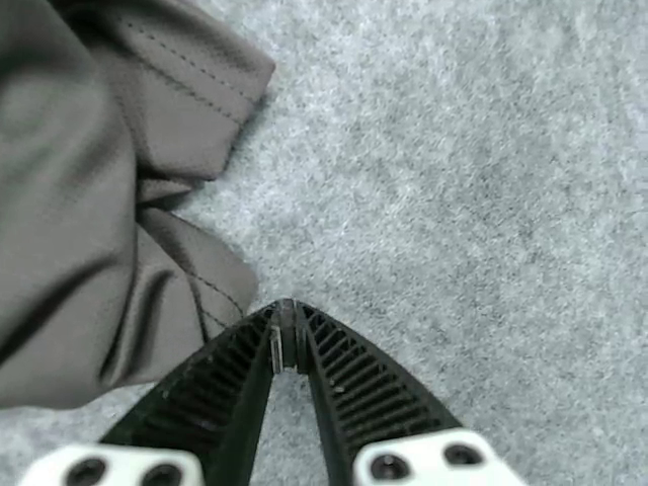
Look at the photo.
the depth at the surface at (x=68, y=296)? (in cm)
11.8 centimeters.
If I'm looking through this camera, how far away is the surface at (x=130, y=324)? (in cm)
I'd say 12.6 centimeters.
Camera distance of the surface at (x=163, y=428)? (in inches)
Estimated at 3.2 inches.
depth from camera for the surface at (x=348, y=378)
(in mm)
98 millimeters from the camera.
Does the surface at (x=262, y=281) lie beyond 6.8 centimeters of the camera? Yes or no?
Yes.
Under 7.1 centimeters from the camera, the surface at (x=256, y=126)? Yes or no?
No.
